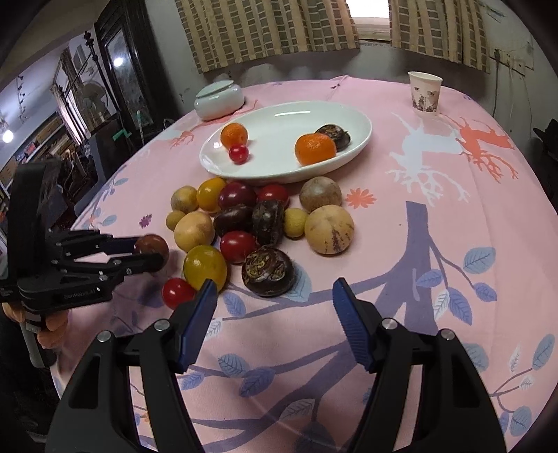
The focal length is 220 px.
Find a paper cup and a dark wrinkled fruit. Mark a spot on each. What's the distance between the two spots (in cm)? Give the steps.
Paper cup: pixel (425, 85), depth: about 25.5 cm
Dark wrinkled fruit: pixel (268, 271), depth: about 15.7 cm
Gap across the image: about 40.3 cm
Depth gap = 25.5 - 15.7 = 9.8 cm
Distance = sqrt(gap across the image^2 + depth gap^2) = sqrt(40.3^2 + 9.8^2) = 41.5 cm
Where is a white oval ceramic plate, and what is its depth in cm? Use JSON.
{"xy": [274, 128], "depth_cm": 35.2}
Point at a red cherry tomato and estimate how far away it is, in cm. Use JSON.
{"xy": [177, 291], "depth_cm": 16.0}
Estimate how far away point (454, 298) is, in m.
0.120
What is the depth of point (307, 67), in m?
0.861
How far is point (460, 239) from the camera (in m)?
0.146
